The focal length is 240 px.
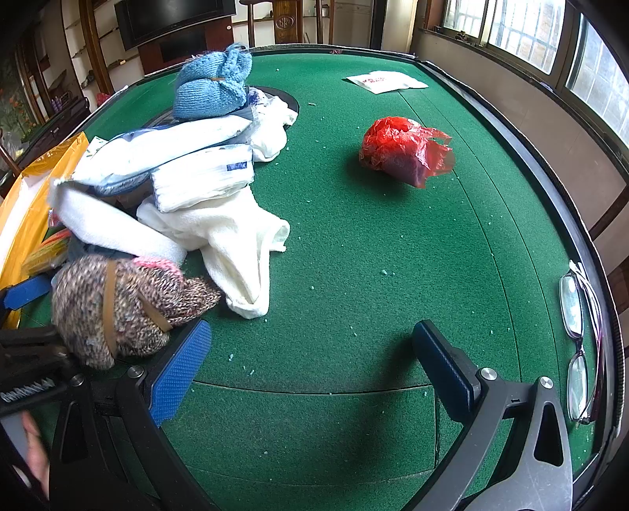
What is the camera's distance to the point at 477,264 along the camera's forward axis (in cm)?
14.9

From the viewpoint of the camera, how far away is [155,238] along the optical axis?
0.119 metres

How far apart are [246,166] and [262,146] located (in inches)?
2.53

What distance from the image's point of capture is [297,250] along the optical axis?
0.154 metres

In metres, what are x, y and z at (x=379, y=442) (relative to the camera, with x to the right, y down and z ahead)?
(0.035, 0.094, 0.094)

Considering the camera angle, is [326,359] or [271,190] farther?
[271,190]

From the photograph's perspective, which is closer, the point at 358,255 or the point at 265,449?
the point at 265,449

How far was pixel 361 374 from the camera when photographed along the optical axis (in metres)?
0.115

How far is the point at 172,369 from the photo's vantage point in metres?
0.074

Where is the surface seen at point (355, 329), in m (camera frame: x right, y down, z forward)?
(0.024, 0.040, 0.128)

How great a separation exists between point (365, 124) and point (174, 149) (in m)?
0.210

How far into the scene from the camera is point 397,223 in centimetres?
16.6

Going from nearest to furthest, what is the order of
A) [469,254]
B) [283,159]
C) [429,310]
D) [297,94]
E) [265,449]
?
1. [265,449]
2. [429,310]
3. [469,254]
4. [283,159]
5. [297,94]

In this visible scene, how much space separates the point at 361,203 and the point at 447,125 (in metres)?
0.223

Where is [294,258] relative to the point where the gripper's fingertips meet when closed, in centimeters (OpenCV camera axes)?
(-1.2, -3.6, 2.2)

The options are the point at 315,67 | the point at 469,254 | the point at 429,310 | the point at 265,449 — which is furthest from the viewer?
the point at 315,67

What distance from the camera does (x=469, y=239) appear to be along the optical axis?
6.32 inches

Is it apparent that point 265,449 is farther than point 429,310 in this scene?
No

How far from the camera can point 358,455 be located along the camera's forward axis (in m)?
0.090

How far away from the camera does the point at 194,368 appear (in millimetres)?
93

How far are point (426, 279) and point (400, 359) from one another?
55mm

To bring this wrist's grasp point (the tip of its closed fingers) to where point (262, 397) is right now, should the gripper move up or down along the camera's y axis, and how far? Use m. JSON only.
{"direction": "down", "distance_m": 0.036}

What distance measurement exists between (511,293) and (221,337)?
203 mm

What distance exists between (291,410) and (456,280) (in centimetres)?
13.0

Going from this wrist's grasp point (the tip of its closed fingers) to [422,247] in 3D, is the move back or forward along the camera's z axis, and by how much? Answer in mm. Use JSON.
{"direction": "forward", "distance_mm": 27}

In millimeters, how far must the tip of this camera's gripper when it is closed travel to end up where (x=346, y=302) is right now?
22

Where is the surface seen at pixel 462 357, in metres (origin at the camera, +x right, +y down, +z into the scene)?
(0.061, 0.040, 0.077)
